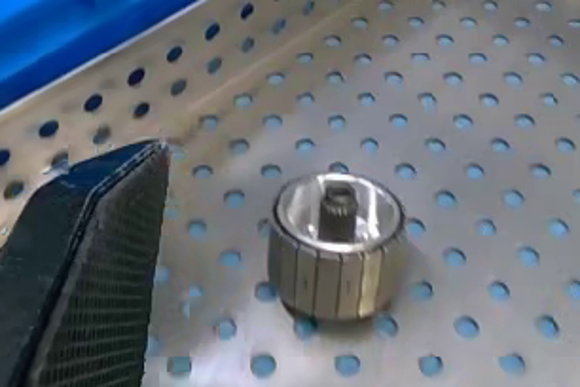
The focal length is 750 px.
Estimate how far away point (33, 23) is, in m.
0.21
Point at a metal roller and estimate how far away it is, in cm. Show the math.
Pixel: (338, 245)
Edges: (270, 246), (406, 246)
Size in the image = 406 - 270 = 136 px
True size ~ 3.5 cm
Distance = focal length * true size / size in the image = 750 * 3.5 / 136 = 19.3 cm
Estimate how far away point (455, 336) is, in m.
0.20
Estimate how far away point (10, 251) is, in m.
0.07
